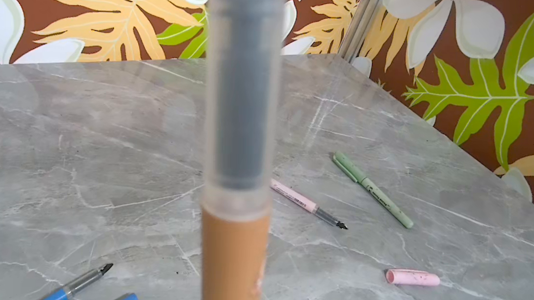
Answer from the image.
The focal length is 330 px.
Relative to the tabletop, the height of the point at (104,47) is seventeen millimetres.
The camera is two hundred seventy-six millimetres above the tabletop.
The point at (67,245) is zero millimetres above the tabletop.
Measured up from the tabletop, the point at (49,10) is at seventy millimetres.
